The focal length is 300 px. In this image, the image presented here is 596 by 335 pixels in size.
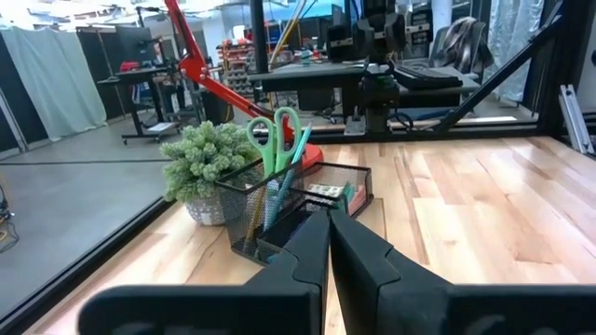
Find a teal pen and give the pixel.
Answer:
(300, 147)

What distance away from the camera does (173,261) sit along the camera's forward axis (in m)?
0.372

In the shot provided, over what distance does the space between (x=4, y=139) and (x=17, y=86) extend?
644mm

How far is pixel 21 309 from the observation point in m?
0.314

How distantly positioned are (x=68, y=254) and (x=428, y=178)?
1.987 metres

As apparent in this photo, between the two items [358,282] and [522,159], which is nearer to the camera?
[358,282]

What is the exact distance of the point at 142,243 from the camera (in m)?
0.416

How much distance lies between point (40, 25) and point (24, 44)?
0.300 meters

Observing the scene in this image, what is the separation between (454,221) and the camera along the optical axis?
0.390 m

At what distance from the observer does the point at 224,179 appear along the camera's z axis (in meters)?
0.365

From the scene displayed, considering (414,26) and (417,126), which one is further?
(417,126)

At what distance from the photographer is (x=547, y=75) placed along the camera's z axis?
2.021 ft

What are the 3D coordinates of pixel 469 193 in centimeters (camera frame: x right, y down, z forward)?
(25.3, 3.5, 44.9)

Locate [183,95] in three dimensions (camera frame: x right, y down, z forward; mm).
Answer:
(-1496, -956, 3853)

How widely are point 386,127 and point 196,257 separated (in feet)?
1.723

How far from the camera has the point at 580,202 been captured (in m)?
0.392

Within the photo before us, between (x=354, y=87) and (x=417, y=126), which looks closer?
(x=417, y=126)

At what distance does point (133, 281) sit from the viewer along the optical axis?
0.350 meters
